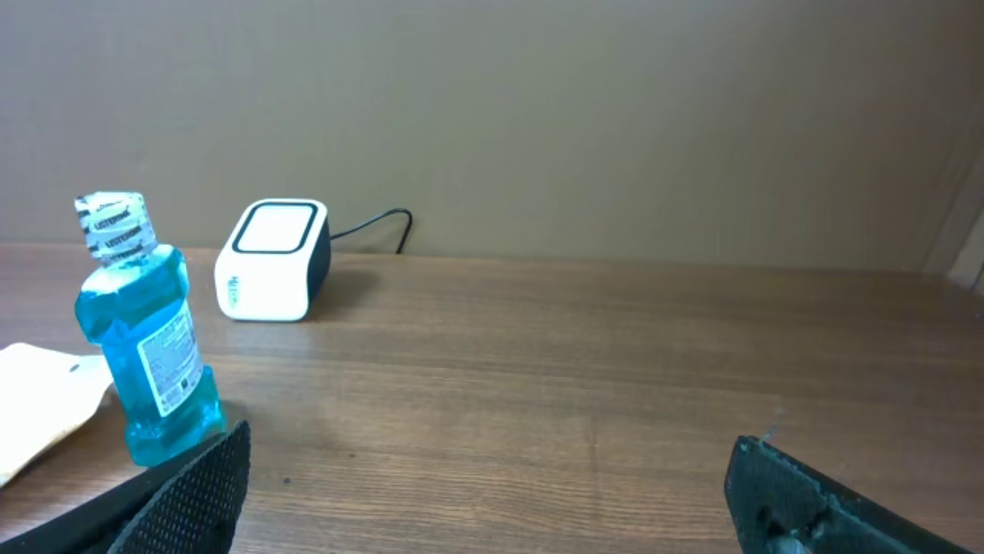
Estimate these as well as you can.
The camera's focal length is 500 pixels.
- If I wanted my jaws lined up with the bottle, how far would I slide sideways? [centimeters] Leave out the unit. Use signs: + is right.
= -19.8
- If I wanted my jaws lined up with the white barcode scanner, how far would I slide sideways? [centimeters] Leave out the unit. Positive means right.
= -20.5
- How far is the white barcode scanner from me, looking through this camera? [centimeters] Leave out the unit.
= 47.4
